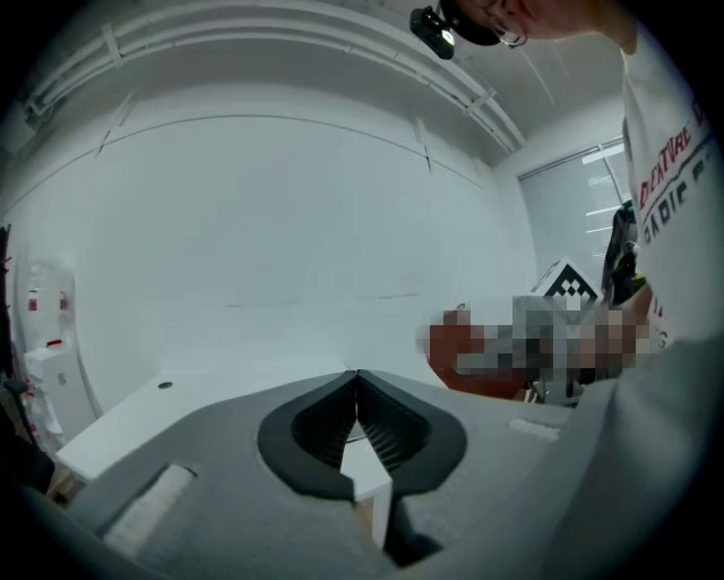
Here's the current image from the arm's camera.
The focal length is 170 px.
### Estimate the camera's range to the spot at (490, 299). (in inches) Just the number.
53.5

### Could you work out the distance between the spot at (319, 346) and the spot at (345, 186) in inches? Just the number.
34.0

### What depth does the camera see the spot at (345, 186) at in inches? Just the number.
34.7

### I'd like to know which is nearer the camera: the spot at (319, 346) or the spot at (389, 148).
spot at (319, 346)

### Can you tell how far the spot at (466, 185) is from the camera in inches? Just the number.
55.0

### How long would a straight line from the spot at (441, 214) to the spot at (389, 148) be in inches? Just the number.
24.7

